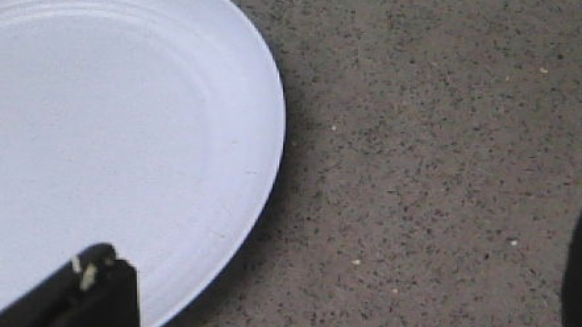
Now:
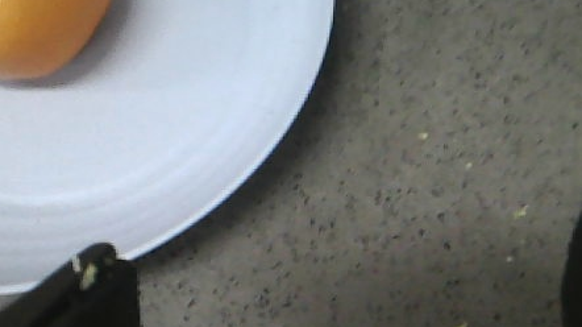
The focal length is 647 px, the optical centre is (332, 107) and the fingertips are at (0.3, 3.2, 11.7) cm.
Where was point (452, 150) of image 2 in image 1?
[381, 277]
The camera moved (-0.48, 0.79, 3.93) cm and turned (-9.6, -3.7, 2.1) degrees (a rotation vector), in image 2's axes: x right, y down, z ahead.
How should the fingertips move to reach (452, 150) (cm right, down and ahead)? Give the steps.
Match in image 1: (381, 277)
Lens distortion: small
Corrected for the turn = (381, 277) rotated by (9.6, 3.7, -2.1) degrees = (425, 163)
Disparity in x = 425 - 452 = -27 px
Pixels from centre = 425 - 332 = 93 px
Depth = (focal length * move right - pixels from centre * move ahead) / disparity = (647 * (-0.48) - 93 * 3.93) / (-27) = (-310.56 - 365.49) / (-27) = -676.05 / (-27) = 25.0 cm
Right of the camera = (x - centre x) * depth / focal length = (452 - 332) * 25.0 / 647 = 4.6 cm
Down from the camera = (y - centre y) * depth / focal length = (150 - 107) * 25.0 / 647 = 1.7 cm
Offset = (right, down, depth) - fingertips = (4.6, 1.7, 25.0) - (0.3, 3.2, 11.7) = (4.3, -1.5, 13.3) cm
If I closed now, would that point be between the fingertips? no
